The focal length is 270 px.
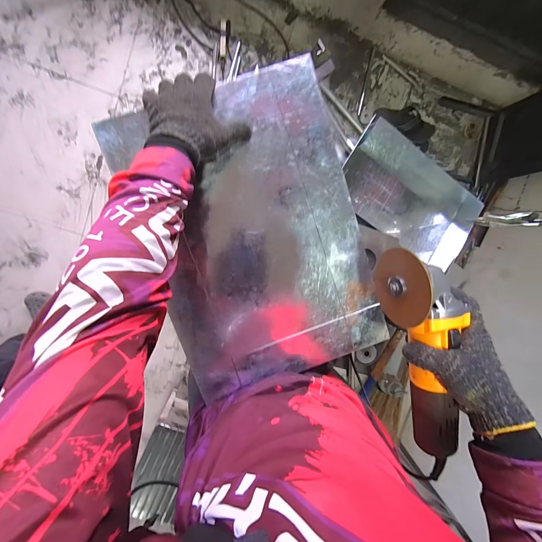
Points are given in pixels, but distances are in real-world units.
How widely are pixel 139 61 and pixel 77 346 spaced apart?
4.287 feet

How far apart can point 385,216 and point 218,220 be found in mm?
498

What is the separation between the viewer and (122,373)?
19.7 centimetres

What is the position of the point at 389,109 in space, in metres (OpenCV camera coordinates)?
(0.553, -0.757, 1.243)

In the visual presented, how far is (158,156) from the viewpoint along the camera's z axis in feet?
1.001

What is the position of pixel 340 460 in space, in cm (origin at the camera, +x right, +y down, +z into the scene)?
(6.6, 18.0, 25.2)

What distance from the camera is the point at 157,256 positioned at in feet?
0.862

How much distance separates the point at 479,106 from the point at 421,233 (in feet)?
3.386

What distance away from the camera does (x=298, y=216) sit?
453mm

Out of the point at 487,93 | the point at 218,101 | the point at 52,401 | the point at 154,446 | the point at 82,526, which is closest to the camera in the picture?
the point at 82,526

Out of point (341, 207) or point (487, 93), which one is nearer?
point (341, 207)

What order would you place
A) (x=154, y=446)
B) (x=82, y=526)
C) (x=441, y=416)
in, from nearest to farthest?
(x=82, y=526) < (x=441, y=416) < (x=154, y=446)

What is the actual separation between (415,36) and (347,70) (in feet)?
0.901

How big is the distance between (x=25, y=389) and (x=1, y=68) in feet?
4.686

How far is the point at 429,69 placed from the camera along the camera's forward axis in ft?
3.913

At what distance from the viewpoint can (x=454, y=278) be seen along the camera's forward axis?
4.543 ft

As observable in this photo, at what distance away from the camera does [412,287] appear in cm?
32.0

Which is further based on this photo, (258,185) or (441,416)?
(258,185)

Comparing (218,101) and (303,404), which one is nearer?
(303,404)

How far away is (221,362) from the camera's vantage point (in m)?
0.478

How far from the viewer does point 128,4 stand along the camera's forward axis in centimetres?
101.6

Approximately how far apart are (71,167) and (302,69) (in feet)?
3.629

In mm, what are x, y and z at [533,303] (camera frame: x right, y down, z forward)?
(1009, 125, 1021)
